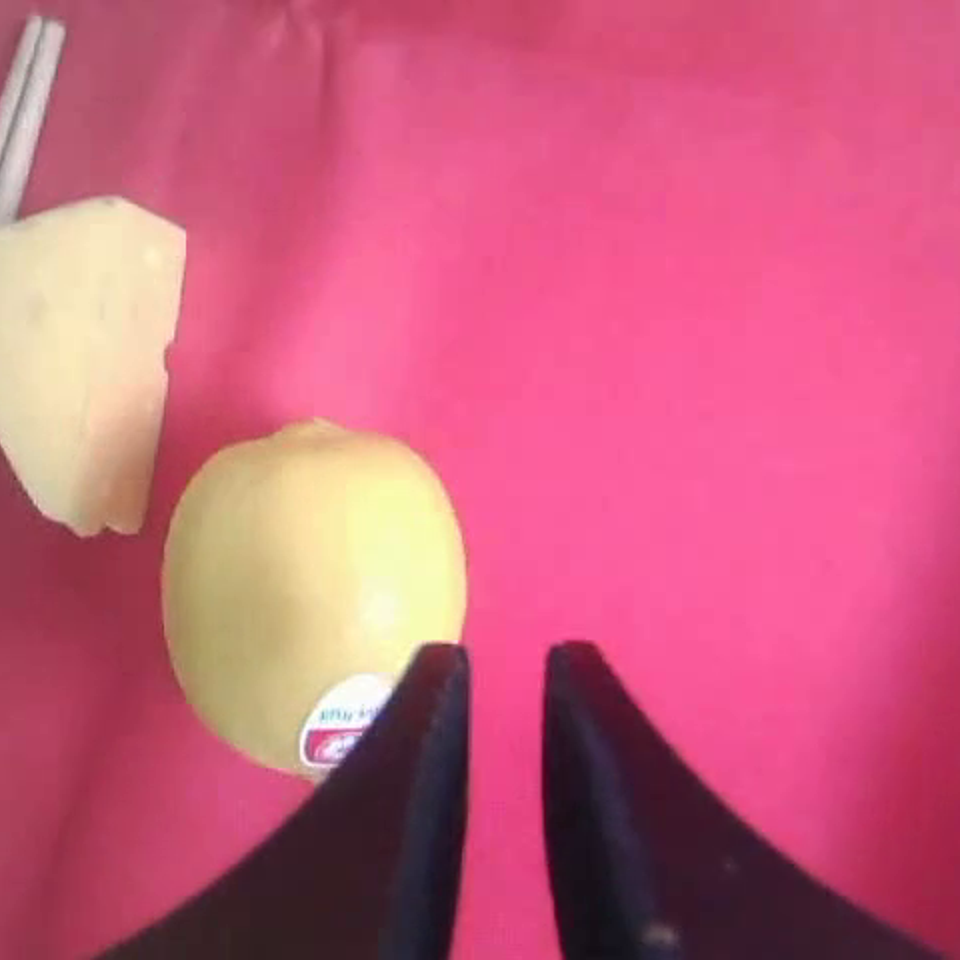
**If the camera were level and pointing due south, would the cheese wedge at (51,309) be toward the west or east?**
east

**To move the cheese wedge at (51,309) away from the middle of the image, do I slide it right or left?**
left

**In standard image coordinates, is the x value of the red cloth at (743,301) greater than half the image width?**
yes

